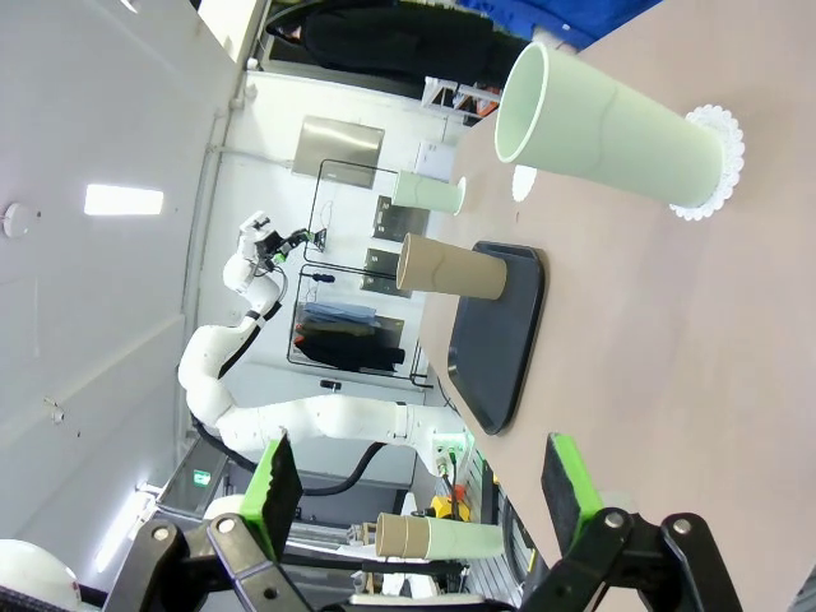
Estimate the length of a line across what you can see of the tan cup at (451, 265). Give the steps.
Actual span ≈ 7.0 cm
Endpoints: (449, 293), (454, 246)
Apparent span = sqrt((454 - 449)^2 + (293 - 246)^2) = 47 px
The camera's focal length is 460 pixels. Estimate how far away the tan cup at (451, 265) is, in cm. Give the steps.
Depth = focal length * actual span / apparent span = 460 * 7.0 / 47 = 68.5 cm
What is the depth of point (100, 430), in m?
2.562
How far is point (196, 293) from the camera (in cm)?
422.5
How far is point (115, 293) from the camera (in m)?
2.619
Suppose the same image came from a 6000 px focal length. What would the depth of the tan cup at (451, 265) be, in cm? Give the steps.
Depth = focal length * actual span / apparent span = 6000 * 7.0 / 47 = 893.6 cm
